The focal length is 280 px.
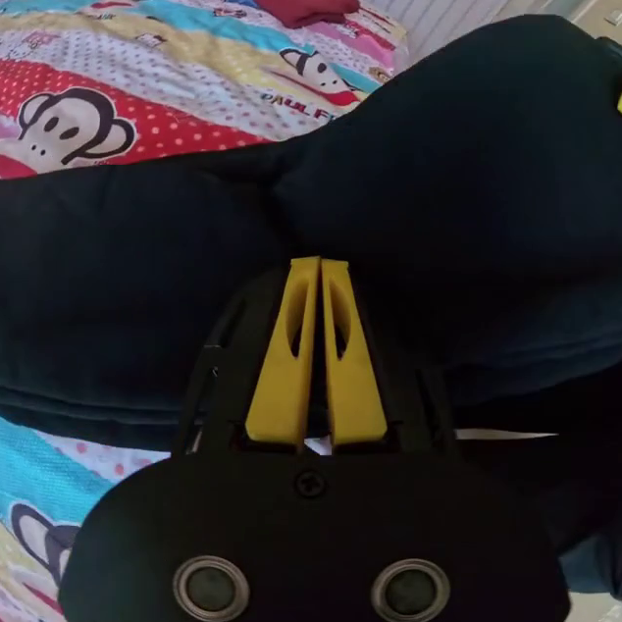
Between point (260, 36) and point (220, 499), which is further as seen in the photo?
point (260, 36)

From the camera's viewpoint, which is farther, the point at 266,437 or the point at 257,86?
the point at 257,86

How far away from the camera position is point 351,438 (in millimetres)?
66

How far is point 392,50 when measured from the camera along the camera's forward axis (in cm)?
53.2

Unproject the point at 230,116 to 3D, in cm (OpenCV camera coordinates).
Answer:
(-11.0, -24.7, 29.2)

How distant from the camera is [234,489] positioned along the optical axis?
1.99 inches

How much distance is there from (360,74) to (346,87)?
141mm

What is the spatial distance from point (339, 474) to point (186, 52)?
0.577m

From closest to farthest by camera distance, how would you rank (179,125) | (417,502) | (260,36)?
(417,502) < (179,125) < (260,36)

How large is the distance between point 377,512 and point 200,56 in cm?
57.1

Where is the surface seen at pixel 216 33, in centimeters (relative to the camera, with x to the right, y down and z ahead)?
(-20.1, -53.2, 34.6)

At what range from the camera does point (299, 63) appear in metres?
0.380

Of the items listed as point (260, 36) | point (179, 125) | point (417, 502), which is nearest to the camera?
point (417, 502)

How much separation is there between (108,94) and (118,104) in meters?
0.035

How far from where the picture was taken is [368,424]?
0.223ft

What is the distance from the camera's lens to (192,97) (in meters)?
0.285

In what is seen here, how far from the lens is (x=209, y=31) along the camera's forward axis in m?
0.343

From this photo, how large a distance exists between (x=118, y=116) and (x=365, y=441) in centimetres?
41.3

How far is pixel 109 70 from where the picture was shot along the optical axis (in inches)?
9.82

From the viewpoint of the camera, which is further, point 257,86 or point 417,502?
point 257,86

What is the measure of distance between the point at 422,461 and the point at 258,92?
456 mm

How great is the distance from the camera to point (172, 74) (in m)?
0.285

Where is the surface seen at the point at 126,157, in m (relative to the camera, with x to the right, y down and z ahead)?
(-0.215, -0.164, 0.242)
